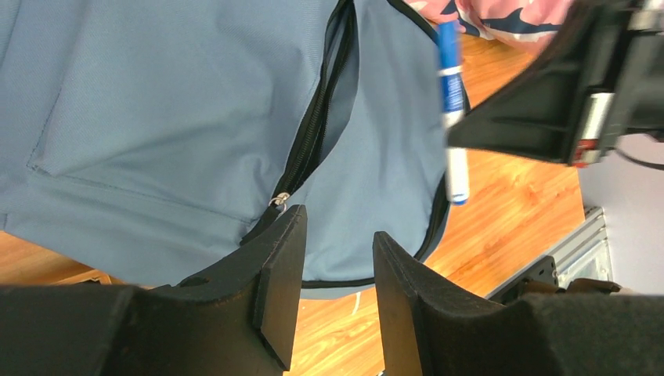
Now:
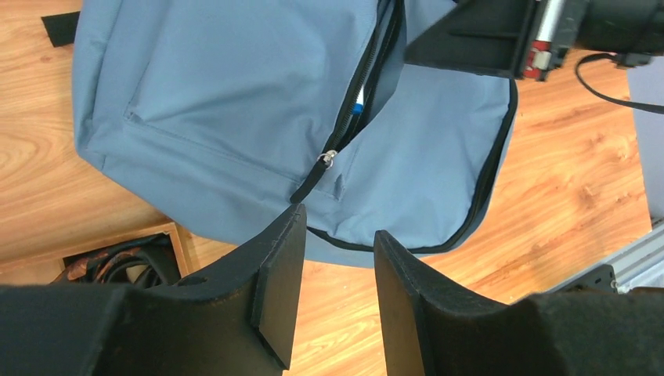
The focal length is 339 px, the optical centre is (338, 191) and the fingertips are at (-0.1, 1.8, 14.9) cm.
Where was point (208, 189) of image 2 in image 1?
[144, 241]
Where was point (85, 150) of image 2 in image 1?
out of view
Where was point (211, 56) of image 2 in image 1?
[137, 93]
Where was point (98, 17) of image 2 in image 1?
out of view
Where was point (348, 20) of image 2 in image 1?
[297, 52]
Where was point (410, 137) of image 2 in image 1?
[364, 165]
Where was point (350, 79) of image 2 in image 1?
[301, 118]
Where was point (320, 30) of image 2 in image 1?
[266, 61]
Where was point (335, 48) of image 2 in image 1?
[283, 81]
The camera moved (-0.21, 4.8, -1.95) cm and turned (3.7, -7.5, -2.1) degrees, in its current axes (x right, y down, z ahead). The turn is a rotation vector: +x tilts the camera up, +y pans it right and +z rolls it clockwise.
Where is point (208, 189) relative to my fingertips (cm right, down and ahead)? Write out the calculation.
Same point in image 1: (144, 241)
Lens distortion: small
Without the rotation = (144, 241) rotated by (-3.7, 7.5, 2.1) degrees = (195, 254)
Disparity in y = 254 - 189 = 65 px
Pixels from centre = 254 - 191 = 63 px
Depth = (focal length · move down - pixels from centre · move ahead) / disparity = (339 · 4.8 - 63 · (-1.95)) / 65 = (1627.2 - (-122.85)) / 65 = 1750.05 / 65 = 26.9 cm
Right of the camera = (x - centre x) · depth / focal length = (208 - 338) · 26.9 / 339 = -10.3 cm
Down from the camera = (y - centre y) · depth / focal length = (189 - 191) · 26.9 / 339 = -0.2 cm
From the fingertips = (right, down, depth) - fingertips = (-10.3, -0.2, 26.9) - (-0.1, 1.8, 14.9) = (-10.2, -2.0, 12.0) cm
Is that point where the fingertips would close? no
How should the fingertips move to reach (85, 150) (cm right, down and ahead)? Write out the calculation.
Same point in image 1: out of view, so can't triangulate
Depth ≈ 25.1 cm
Right of the camera ≈ -19.0 cm
Down from the camera ≈ -3.1 cm
From the fingertips = (right, down, depth) - fingertips = (-19.0, -3.1, 25.1) - (-0.1, 1.8, 14.9) = (-18.9, -4.9, 10.2) cm
Is that point where the fingertips would close? no
